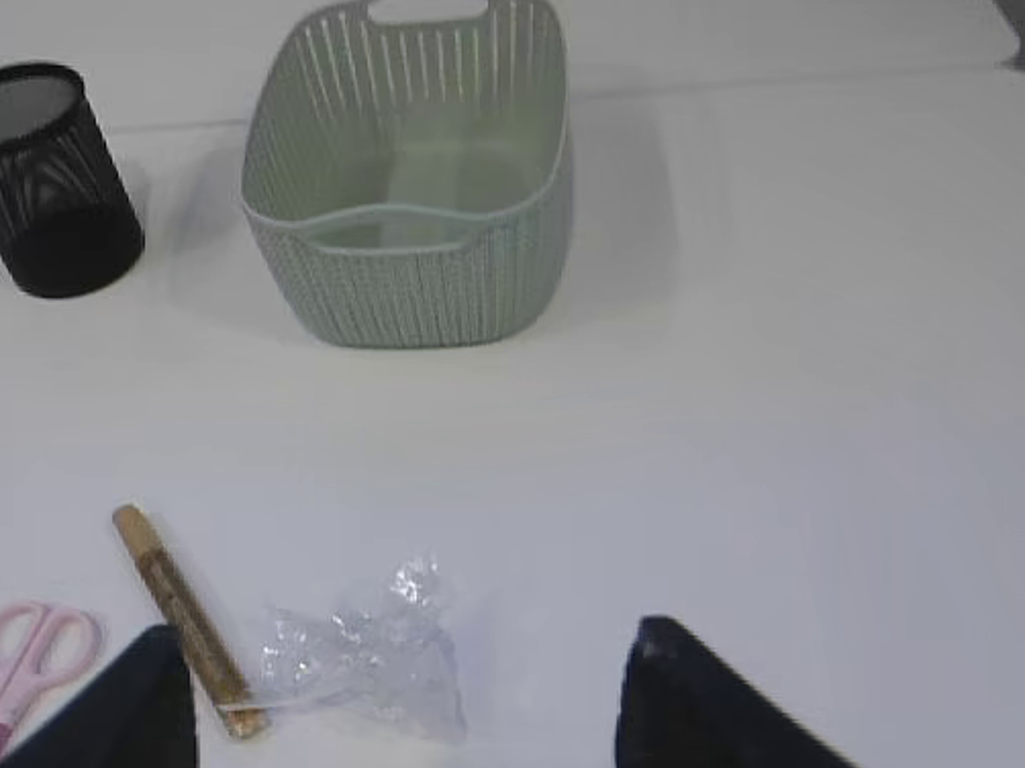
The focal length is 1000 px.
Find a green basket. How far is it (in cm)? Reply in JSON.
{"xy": [368, 119], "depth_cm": 61.2}
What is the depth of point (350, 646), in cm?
40.4
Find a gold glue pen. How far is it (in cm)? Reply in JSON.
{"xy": [205, 650], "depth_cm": 39.9}
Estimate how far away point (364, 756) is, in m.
0.37
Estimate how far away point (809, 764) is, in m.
0.09
